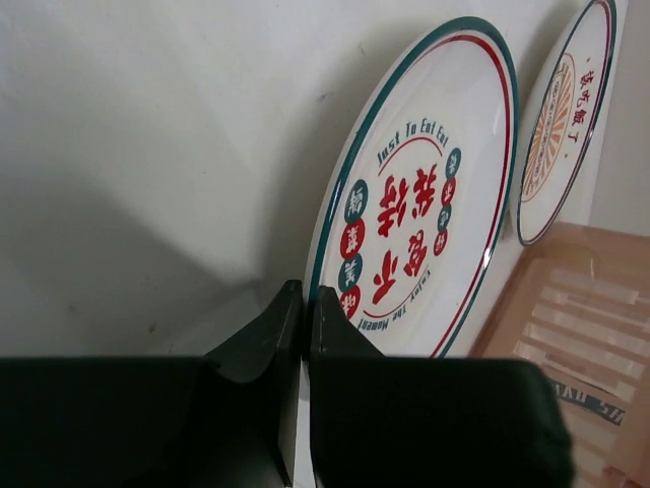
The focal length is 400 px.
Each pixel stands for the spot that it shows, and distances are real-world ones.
Please compute the straight-line distance between the spot at (132,33) and the spot at (151,238). -> 5.2 cm.
Of the spot at (189,67) and the spot at (401,309), which lies nearer to the camera? -> The spot at (189,67).
how far the spot at (268,353) from the spot at (189,67) -> 7.6 cm.
Find the distance between the spot at (308,71) and the spot at (290,69). -> 0.8 cm.
From the camera, how far is the spot at (151,238)? -> 11.2 cm.
